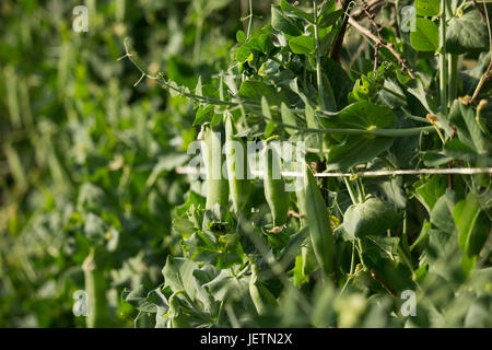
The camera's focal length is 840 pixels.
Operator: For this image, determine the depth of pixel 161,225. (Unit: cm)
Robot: Roughly 101.4 centimetres.
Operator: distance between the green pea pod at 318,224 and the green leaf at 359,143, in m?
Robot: Roughly 0.067 metres.
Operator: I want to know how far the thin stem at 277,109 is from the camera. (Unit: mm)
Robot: Roughly 636 millimetres.
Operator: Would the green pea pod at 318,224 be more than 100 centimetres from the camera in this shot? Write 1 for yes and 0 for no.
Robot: 0
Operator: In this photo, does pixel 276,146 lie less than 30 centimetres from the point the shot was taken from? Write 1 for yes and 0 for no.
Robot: 0
